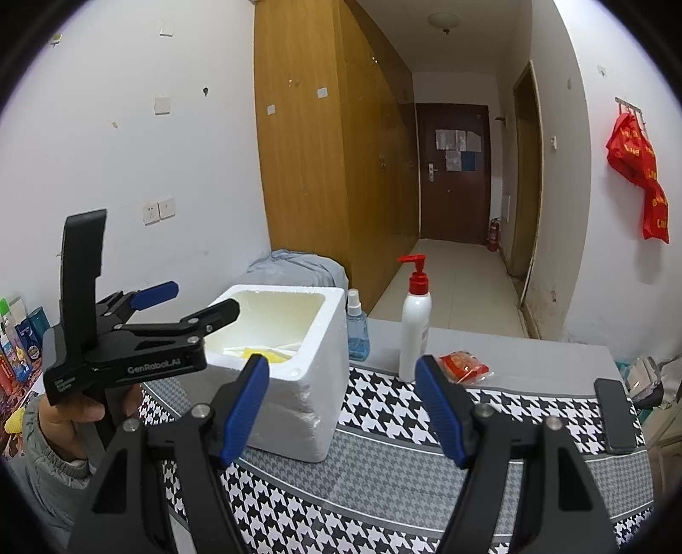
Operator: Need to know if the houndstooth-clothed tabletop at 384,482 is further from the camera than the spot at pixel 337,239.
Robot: no
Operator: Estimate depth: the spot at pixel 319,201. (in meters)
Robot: 1.44
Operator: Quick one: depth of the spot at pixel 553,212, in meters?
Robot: 1.19
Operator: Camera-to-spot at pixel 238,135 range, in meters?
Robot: 1.26
